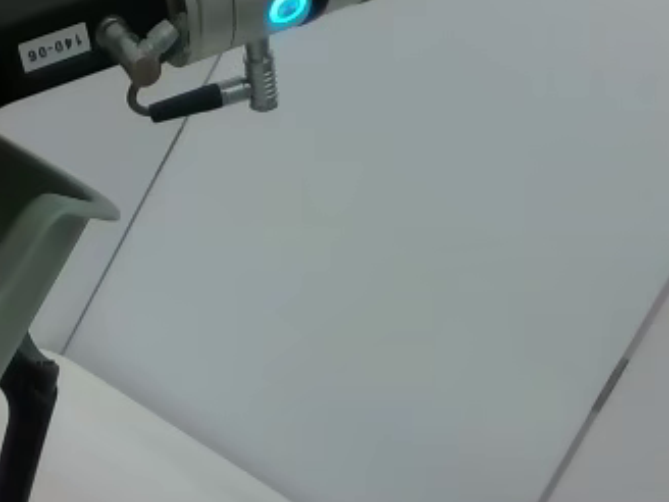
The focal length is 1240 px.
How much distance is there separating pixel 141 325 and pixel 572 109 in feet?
1.237

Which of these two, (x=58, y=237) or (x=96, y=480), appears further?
(x=96, y=480)

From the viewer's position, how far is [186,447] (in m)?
0.928

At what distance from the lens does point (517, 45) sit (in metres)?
0.944

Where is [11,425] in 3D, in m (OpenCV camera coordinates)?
(-0.132, 0.071, 0.500)

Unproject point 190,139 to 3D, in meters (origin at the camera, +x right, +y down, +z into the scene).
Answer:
(-0.117, -0.091, 1.009)

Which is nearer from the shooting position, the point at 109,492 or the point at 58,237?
the point at 58,237

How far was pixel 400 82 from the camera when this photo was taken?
3.167ft

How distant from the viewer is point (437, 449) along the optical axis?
36.65 inches

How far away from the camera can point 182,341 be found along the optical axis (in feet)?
3.261

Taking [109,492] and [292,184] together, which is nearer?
[109,492]

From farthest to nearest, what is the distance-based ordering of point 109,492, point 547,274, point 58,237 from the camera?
point 547,274, point 109,492, point 58,237

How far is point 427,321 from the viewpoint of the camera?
3.090 ft

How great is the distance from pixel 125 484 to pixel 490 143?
37.6 cm

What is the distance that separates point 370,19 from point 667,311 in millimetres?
314

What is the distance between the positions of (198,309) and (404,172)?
0.649 feet

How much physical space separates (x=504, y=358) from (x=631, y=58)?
235mm

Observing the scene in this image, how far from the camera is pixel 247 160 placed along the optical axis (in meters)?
0.993

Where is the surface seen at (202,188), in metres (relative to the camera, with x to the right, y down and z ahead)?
(-0.107, -0.051, 1.002)

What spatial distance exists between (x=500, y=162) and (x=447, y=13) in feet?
0.405

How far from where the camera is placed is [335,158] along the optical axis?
0.974m

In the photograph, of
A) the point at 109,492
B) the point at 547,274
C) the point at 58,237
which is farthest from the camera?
the point at 547,274

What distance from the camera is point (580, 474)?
2.960 feet
